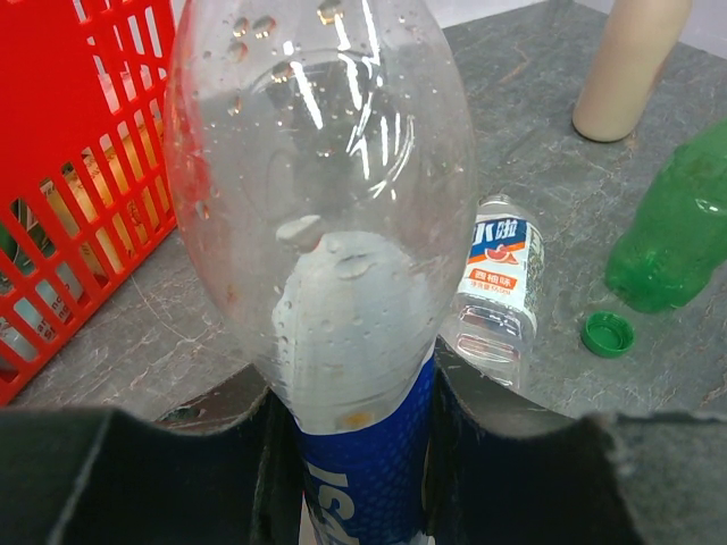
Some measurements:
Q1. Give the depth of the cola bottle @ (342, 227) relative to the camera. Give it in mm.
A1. 63 millimeters

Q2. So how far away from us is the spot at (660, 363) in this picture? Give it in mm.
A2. 283 millimeters

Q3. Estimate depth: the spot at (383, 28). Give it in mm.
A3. 65 millimeters

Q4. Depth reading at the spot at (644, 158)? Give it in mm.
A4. 429 millimeters

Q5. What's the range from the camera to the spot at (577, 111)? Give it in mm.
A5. 448 millimeters

